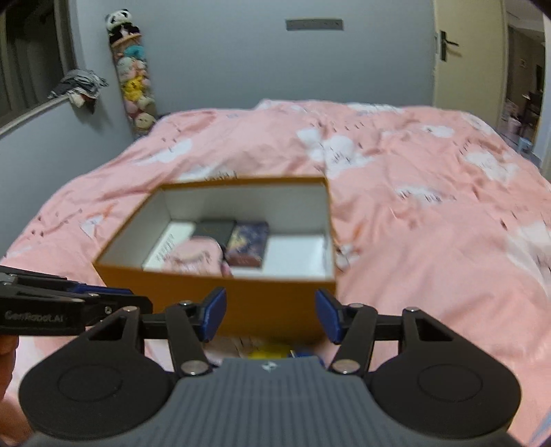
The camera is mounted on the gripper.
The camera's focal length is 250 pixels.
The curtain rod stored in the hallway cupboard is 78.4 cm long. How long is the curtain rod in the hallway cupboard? The curtain rod is 78.4 cm long.
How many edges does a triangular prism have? Nine edges
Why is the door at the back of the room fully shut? The door isn't shut; it's standing open.
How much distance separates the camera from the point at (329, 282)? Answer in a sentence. The depth of the point at (329, 282) is 0.231 m.
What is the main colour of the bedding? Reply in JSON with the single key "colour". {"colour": "pink"}
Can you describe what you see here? An open box with a few items inside sits on a bed in front of your black gripper, with stuffed toys hanging in the corner and a door in the background.
